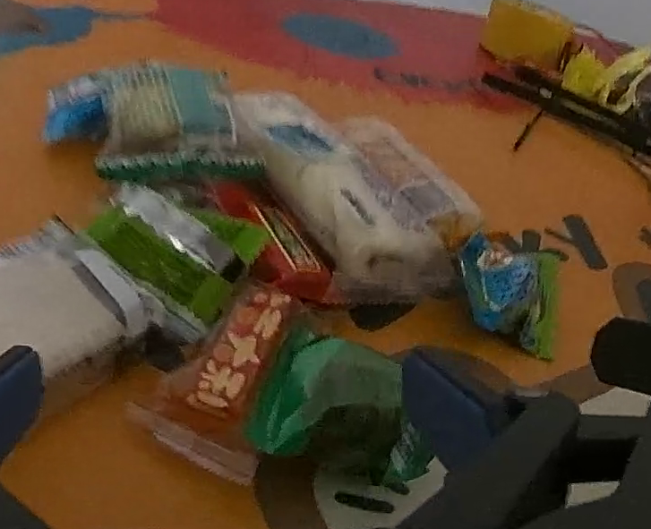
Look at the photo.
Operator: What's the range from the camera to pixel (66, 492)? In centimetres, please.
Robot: 16.2 cm
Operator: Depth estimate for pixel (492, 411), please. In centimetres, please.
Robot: 11.4 cm
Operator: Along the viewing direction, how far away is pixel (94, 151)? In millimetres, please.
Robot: 289 mm
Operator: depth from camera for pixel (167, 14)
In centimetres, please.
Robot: 44.5 cm
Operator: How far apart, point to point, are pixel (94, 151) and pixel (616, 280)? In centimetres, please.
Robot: 26.5 cm
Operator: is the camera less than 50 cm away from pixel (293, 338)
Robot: Yes
